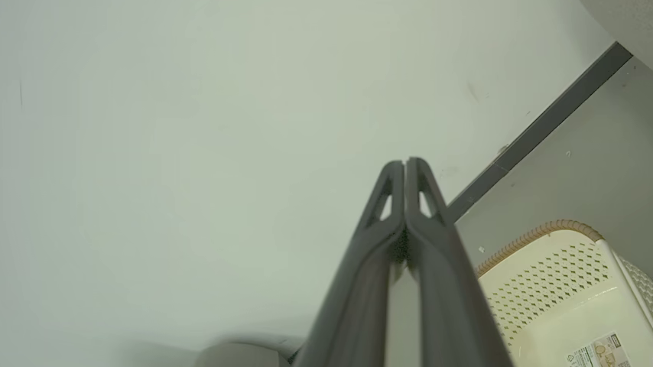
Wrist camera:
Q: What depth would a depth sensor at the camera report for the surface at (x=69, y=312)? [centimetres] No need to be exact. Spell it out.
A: One hundred twenty-one centimetres
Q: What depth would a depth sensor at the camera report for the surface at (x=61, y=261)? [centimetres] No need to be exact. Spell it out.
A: One hundred two centimetres
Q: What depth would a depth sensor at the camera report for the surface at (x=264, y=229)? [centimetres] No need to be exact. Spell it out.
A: Eighty-nine centimetres
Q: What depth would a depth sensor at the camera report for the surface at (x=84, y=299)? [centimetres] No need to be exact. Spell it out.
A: One hundred fifteen centimetres
